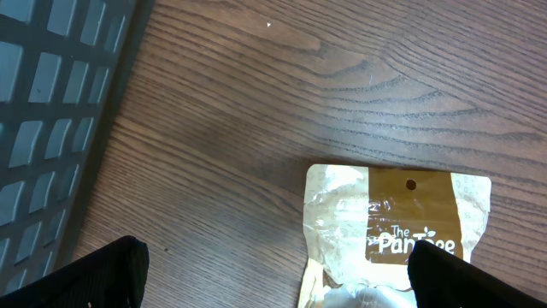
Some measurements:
Find how much deeper the brown snack bag at pixel (397, 227) is than the spot at pixel (21, 171) in this image.
Answer: 39 millimetres
how far is the spot at pixel (105, 79) from the brown snack bag at pixel (397, 227) in real life
Answer: 226 millimetres
Which is the more distant of the spot at pixel (89, 275) and the spot at pixel (355, 14)?
Answer: the spot at pixel (355, 14)
Which object lies further away from the lens, the spot at pixel (105, 79) or the spot at pixel (28, 165)?
Answer: the spot at pixel (105, 79)
is the spot at pixel (252, 157) closer than 380 millimetres to the camera
Answer: yep
Let me know the depth of the spot at pixel (256, 218).
Answer: 243 millimetres
How far is the spot at pixel (256, 218) to the spot at pixel (355, 14)?
Answer: 185 millimetres
